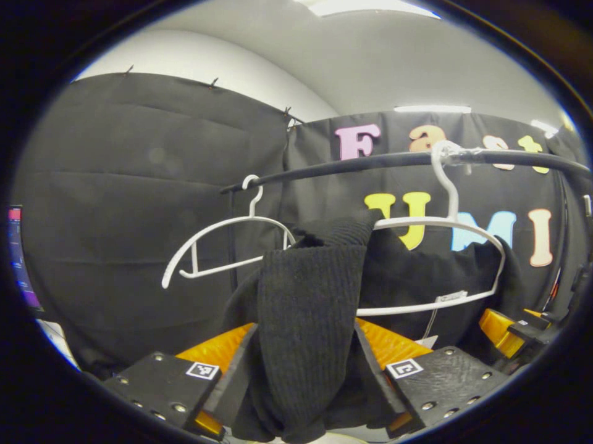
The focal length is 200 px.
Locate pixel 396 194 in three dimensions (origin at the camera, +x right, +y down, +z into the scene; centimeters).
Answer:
(51.2, -16.2, 91.5)

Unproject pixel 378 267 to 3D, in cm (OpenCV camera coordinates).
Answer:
(7.2, 4.5, 15.8)

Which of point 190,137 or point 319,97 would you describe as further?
point 319,97

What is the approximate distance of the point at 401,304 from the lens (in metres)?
0.159

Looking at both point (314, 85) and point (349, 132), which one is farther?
point (314, 85)

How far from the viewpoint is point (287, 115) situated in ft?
4.467

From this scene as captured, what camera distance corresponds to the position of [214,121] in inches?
35.47

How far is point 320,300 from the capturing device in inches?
3.28

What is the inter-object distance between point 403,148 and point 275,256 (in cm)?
114.4

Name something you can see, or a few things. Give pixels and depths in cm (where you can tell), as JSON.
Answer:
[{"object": "black knit garment", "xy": [305, 320], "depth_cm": 8.1}, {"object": "black rail", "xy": [401, 161], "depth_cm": 19.3}, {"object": "white hanger", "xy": [438, 265]}]

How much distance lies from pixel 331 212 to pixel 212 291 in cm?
78.0

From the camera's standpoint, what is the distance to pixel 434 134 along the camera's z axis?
0.801 metres

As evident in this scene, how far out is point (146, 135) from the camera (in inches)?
24.16

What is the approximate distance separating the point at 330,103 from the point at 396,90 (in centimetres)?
136.8

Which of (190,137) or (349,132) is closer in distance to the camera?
(190,137)

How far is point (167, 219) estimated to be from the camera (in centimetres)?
69.5

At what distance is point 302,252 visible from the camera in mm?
92

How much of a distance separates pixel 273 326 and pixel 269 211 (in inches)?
42.90
